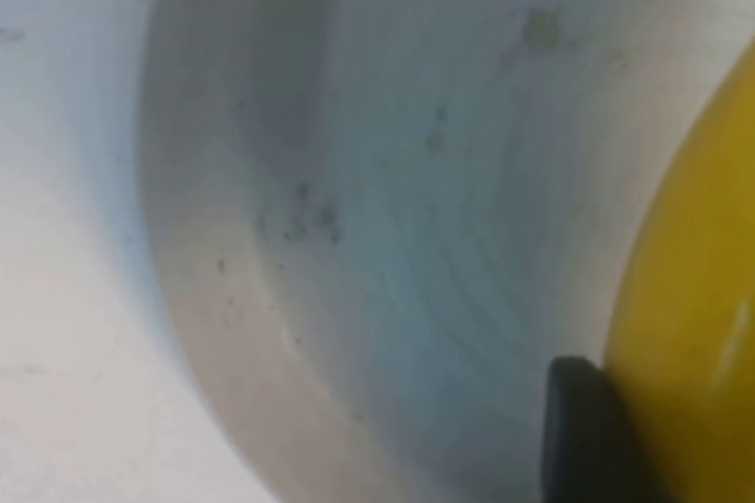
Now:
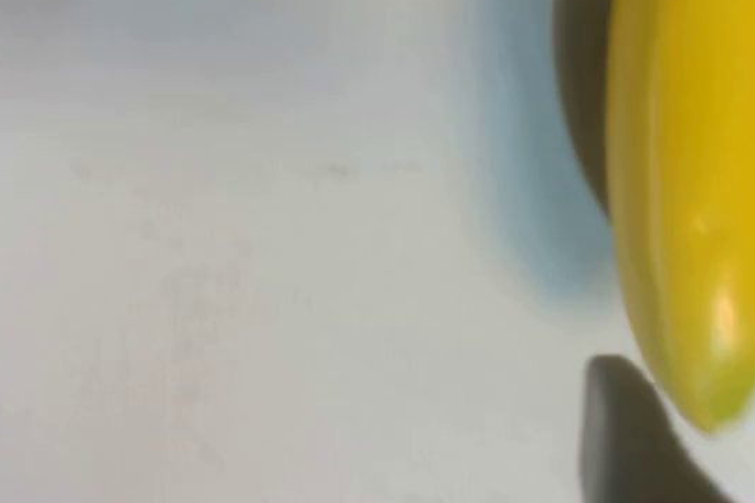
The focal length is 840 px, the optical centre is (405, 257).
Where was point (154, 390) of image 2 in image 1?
out of view
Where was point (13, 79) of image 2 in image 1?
out of view
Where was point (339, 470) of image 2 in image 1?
out of view
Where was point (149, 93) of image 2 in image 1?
out of view
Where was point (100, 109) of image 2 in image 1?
out of view
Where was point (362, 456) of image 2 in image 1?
out of view
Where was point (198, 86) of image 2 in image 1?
out of view
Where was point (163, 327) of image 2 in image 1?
out of view
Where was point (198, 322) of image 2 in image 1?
out of view
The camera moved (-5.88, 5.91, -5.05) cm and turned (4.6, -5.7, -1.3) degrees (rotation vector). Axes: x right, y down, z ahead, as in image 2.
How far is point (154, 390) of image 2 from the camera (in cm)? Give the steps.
Match in image 1: out of view, so can't triangulate
Depth by eye ~ 25.2 cm
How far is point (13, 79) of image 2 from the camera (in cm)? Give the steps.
Match in image 1: out of view, so can't triangulate
Depth by eye ~ 22.9 cm
